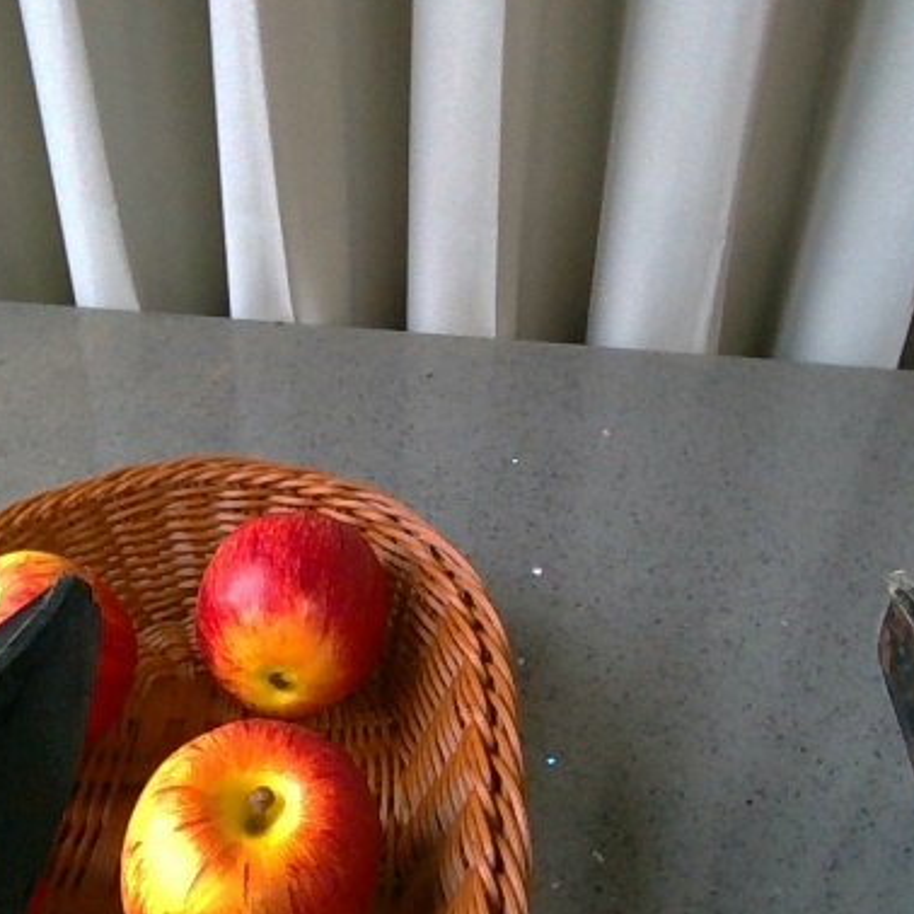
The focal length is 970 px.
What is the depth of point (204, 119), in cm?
65.9
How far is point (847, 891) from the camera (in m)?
0.331
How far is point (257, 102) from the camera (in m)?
0.582
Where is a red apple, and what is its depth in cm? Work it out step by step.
Location: (252, 847)
Endpoints: (124, 846), (380, 846)
Size in the image = 380 − 124 = 256 px
Actual size ≈ 7.0 cm
Depth = focal length × actual size ÷ size in the image = 970 × 7.0 ÷ 256 = 26.5 cm
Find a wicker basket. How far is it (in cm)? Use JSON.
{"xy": [429, 726], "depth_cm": 34.0}
